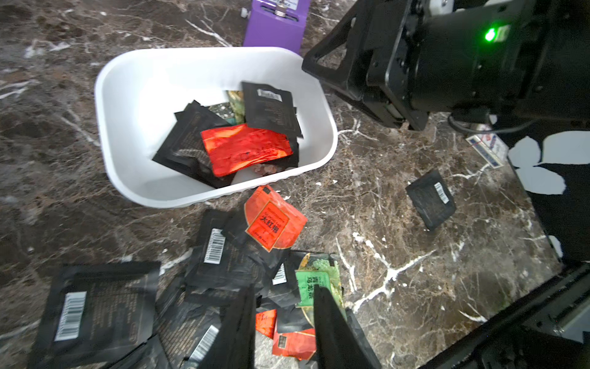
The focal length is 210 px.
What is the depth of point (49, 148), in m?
0.223
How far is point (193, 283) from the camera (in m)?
0.209
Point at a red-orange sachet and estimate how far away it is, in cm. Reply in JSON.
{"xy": [269, 224], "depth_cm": 26.1}
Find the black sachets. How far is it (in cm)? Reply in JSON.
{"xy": [214, 245], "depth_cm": 22.8}
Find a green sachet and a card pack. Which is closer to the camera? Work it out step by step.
Green sachet: at (312, 282), depth ≈ 25.4 cm
Card pack: at (487, 148), depth ≈ 44.0 cm
Compare the depths: 25.4 < 44.0
Closer to the camera: green sachet
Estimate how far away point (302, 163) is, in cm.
28.3
